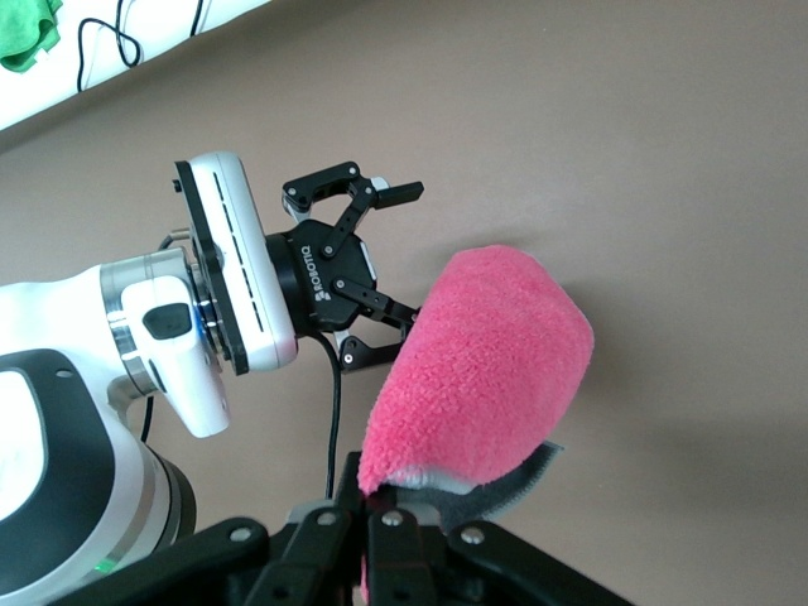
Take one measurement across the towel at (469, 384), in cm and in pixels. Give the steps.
True span ≈ 6.2 cm
Edges: (401, 351), (554, 427)
Span in the image = √((554 − 401)² + (427 − 351)²) = 171 px
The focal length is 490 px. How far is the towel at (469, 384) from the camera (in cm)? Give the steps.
Depth = focal length × true span / span in the image = 490 × 6.2 / 171 = 17.8 cm
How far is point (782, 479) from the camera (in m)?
0.437
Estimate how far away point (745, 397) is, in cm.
44.7
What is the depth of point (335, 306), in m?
0.327
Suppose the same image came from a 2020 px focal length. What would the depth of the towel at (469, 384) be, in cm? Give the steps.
Depth = focal length × true span / span in the image = 2020 × 6.2 / 171 = 73.2 cm
